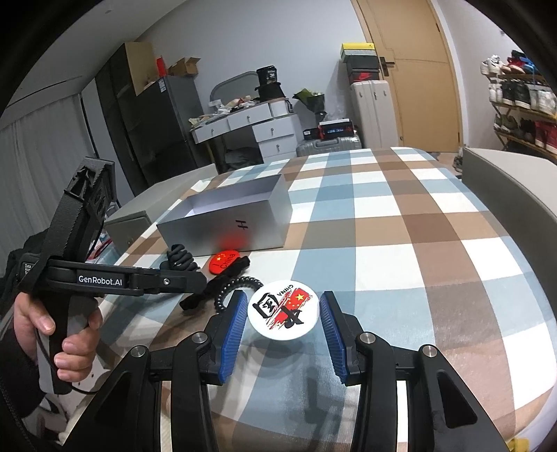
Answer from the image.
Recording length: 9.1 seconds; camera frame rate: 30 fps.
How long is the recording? 9.1 seconds
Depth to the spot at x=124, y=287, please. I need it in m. It's roughly 0.110 m from the lens.
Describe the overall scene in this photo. A table covered with a checked cloth stands in a room with a wooden door, cabinets and shelves in the background. On the table are a grey open bin, a few small black and red items, and a round white badge near the blue fingers of a gripper. A person's hand holds another black gripper device at the left.
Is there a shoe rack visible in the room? Yes, on the right side.
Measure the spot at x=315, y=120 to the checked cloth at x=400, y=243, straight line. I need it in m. Roughly 1.966 m in a straight line.
